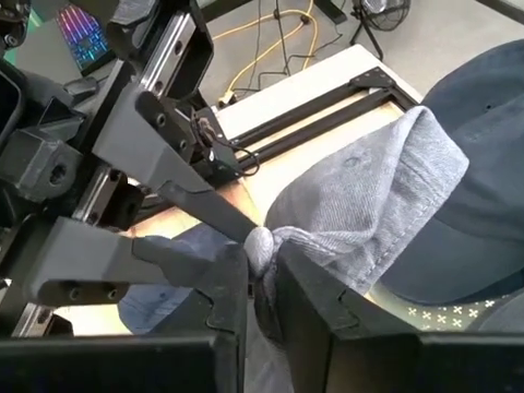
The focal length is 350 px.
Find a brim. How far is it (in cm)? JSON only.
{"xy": [450, 262], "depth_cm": 28.6}
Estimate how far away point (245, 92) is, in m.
2.156
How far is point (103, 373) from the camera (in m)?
0.036
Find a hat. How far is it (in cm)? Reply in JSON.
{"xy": [499, 103], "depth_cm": 27.1}
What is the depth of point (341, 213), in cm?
12.0
